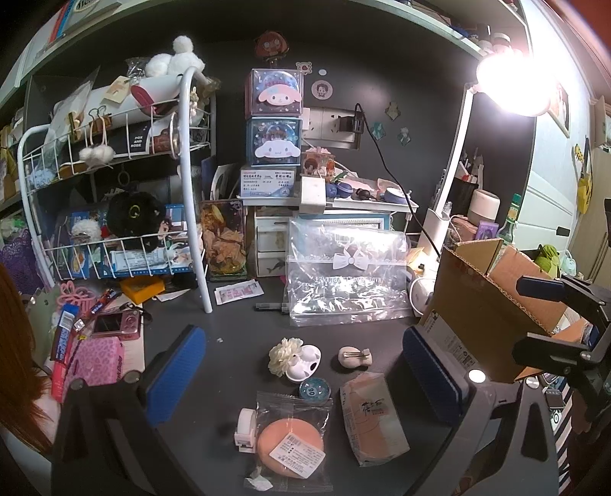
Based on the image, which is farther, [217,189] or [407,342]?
[217,189]

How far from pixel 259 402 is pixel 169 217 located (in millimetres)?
298

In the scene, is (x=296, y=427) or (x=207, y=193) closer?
(x=296, y=427)

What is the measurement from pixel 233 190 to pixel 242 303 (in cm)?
19.8

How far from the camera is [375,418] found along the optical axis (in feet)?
0.67

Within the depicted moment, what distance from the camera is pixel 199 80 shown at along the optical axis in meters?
0.24

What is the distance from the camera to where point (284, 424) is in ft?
0.64

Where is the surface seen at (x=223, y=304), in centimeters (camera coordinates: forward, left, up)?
(37.4, 13.6, -7.9)

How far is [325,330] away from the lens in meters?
0.34

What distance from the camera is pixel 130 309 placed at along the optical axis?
11.96 inches

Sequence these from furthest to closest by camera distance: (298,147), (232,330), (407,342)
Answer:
(298,147) → (232,330) → (407,342)

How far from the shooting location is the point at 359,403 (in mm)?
218

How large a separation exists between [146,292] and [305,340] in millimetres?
286

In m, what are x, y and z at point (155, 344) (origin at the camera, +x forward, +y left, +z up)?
(0.279, 0.221, -0.128)

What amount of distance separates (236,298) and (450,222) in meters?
0.55

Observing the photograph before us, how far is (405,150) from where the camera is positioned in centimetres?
53.4

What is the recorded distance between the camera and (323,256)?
1.233 ft
